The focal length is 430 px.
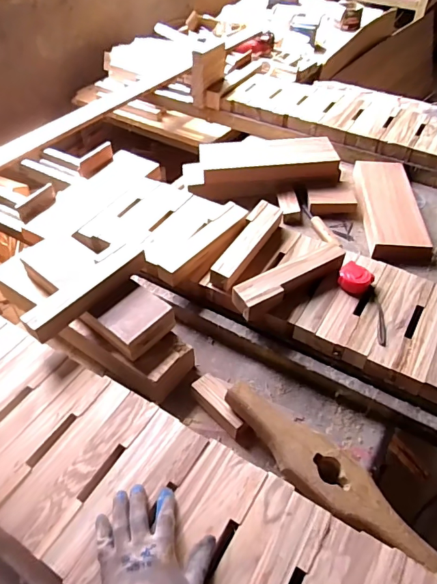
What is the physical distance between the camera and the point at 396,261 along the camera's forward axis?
40.63 inches

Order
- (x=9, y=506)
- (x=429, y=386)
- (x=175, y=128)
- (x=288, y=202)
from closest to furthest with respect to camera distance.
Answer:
(x=9, y=506) → (x=429, y=386) → (x=288, y=202) → (x=175, y=128)

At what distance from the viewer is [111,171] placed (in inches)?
45.52

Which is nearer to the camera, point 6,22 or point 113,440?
point 113,440

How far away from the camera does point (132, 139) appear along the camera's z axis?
1.77 metres

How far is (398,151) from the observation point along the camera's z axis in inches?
48.95

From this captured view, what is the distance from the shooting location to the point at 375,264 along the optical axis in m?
0.92

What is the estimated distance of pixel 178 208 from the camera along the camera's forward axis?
1040mm

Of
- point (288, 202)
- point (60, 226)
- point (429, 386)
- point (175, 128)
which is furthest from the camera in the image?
point (175, 128)

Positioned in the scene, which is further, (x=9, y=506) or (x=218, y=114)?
(x=218, y=114)

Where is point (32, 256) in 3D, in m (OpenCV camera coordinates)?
(-0.391, -0.075, 0.907)

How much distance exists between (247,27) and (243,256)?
1.79m

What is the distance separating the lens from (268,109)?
1.39 m

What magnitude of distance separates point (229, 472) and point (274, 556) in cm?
12.2

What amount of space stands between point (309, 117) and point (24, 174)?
2.965 feet

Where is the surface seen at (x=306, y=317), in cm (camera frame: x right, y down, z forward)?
(16.9, 4.9, 82.5)

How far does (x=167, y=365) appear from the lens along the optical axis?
77.0 cm

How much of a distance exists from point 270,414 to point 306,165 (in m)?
0.73

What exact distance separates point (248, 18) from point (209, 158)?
141.9 centimetres

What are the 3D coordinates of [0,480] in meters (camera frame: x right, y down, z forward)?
(-0.316, 0.273, 0.626)

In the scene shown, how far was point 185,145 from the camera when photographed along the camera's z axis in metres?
1.72

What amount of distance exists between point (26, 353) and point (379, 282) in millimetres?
692
